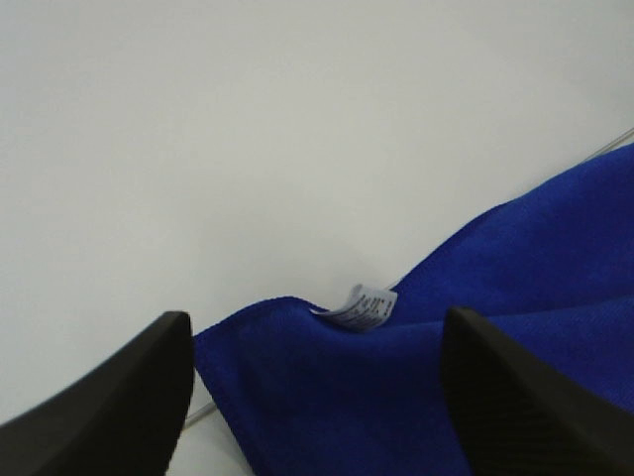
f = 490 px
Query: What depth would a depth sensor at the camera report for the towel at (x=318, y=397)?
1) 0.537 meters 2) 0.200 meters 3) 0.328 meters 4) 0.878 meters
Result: 2
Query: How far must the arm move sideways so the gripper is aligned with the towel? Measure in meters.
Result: right 0.002 meters
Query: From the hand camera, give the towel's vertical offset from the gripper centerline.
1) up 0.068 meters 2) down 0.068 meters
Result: 2
